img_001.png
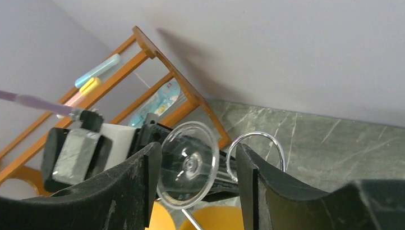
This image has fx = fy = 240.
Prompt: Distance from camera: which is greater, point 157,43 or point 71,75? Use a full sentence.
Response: Given point 157,43 and point 71,75, the farther one from the lens is point 71,75.

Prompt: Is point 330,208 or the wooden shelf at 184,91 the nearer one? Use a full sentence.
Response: Comparing how far point 330,208 and the wooden shelf at 184,91 are from the camera, the nearer is point 330,208.

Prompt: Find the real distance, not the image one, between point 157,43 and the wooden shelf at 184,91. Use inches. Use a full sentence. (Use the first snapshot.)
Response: Going straight from point 157,43 to the wooden shelf at 184,91 covers 6.0 inches.

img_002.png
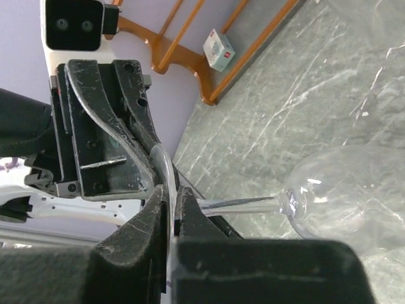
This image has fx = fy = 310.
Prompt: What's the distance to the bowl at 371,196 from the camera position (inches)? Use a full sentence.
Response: The bowl at 371,196 lies at roughly 14.2 inches from the camera.

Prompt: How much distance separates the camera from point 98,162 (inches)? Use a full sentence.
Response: From where the picture was taken, point 98,162 is about 8.0 inches away.

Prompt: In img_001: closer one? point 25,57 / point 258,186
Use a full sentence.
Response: Out of point 25,57 and point 258,186, closest to the camera is point 258,186.

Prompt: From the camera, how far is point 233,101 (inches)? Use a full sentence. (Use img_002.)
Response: Point 233,101 is at a depth of 27.0 inches.

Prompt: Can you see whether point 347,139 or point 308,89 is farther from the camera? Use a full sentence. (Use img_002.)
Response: Ranking point 347,139 and point 308,89 by depth, the farther comes out as point 308,89.

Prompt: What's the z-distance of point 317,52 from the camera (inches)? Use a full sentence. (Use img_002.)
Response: The distance between the lens and point 317,52 is 20.1 inches.

